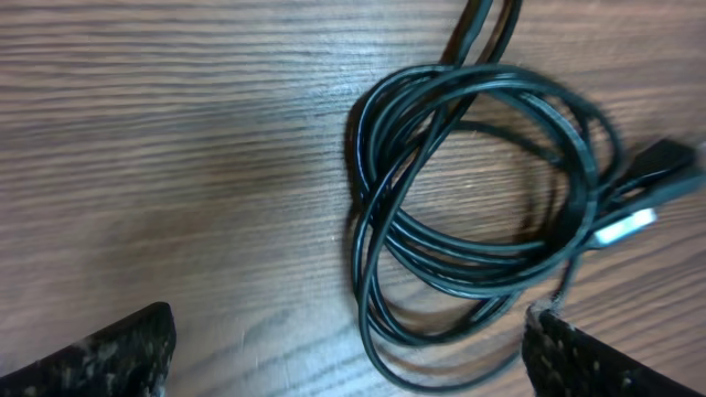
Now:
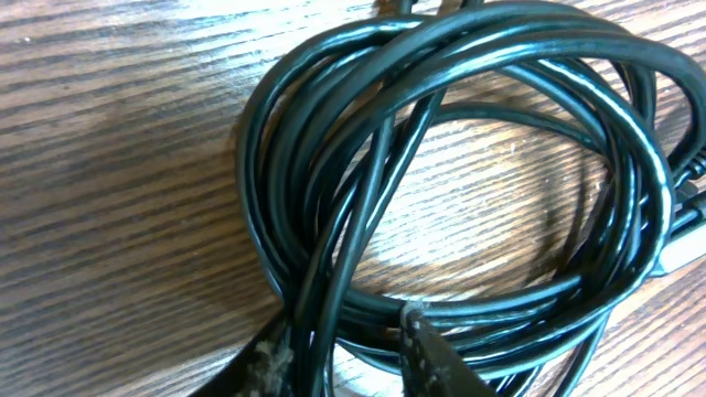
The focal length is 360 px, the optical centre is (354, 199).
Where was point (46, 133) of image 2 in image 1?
[264, 97]
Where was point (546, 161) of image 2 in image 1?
[531, 169]
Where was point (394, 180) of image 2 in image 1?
[435, 149]
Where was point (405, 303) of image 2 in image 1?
[429, 231]
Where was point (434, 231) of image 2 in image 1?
[452, 197]
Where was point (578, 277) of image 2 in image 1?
[542, 241]
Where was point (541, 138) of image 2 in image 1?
[528, 153]
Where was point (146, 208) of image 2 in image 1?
[298, 145]
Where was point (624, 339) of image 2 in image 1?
[584, 317]
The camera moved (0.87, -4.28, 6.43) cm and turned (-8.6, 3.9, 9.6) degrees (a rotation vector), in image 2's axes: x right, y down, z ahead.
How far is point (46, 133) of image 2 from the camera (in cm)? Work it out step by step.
Same point in image 1: (264, 97)
Lens distortion: small
Corrected for the turn = (264, 97) rotated by (8.6, -3.9, -9.6) degrees = (210, 53)
Shift in x = 210 - 46 = 164 px
Pixels from centre = 210 - 354 = -144 px
Depth = (focal length × move right - pixels from centre × move ahead) / shift = (360 × 0.87 - (-144) × 6.43) / 164 = (313.2 - (-925.92)) / 164 = 1239.12 / 164 = 7.6 cm
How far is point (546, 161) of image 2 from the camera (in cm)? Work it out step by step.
Same point in image 1: (531, 169)
Lens distortion: small
Corrected for the turn = (531, 169) rotated by (8.6, -3.9, -9.6) degrees = (494, 88)
Shift in y = 88 - 161 = -73 px
Pixels from centre = 88 - 199 = -111 px
Depth = (focal length × move down - pixels from centre × move ahead) / shift = (360 × (-4.28) - (-111) × 6.43) / (-73) = (-1540.8 - (-713.73)) / (-73) = -827.07 / (-73) = 11.3 cm
